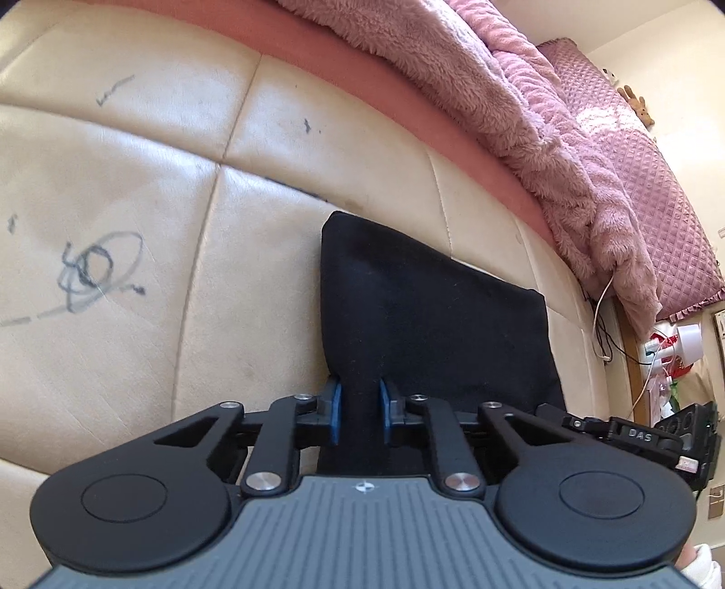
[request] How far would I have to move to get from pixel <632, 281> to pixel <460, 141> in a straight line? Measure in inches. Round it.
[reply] 17
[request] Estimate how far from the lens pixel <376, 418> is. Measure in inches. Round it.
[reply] 6
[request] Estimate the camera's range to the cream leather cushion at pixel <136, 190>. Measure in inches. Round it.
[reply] 5
